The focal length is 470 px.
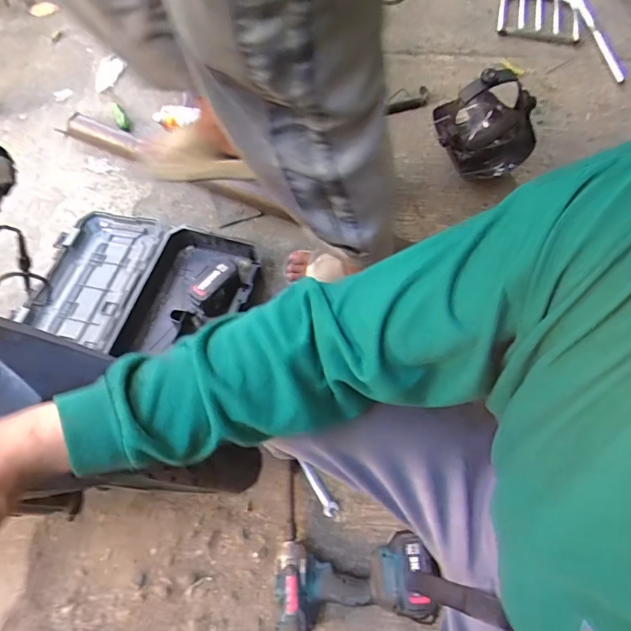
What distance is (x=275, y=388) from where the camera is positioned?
1.180ft

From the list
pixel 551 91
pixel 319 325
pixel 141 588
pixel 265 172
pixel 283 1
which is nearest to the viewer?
pixel 319 325

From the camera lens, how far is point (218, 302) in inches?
39.60

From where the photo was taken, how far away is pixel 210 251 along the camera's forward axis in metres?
1.087

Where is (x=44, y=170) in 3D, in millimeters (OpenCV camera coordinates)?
(-703, -377, 1229)

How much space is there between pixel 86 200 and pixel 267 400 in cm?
103.6

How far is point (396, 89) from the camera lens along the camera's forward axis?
4.270 feet

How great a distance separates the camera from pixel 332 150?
0.585 m

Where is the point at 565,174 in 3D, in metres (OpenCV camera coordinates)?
(0.137, -0.077, 0.260)

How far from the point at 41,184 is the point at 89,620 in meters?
0.992

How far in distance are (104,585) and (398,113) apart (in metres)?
1.256

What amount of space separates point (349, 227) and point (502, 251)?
1.412 ft

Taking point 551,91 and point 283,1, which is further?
point 551,91

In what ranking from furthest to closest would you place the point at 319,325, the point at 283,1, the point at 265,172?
the point at 265,172, the point at 283,1, the point at 319,325

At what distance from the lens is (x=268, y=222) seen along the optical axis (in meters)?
1.161

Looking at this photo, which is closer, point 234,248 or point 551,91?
point 234,248

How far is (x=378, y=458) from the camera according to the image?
18.65 inches

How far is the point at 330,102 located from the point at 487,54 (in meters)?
1.146

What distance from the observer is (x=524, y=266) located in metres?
0.267

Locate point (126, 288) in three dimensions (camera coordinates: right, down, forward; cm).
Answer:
(-40.7, -5.7, 102.2)

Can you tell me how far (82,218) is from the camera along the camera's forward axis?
112.6 cm

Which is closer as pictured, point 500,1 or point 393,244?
point 393,244

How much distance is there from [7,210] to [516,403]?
1.259 m
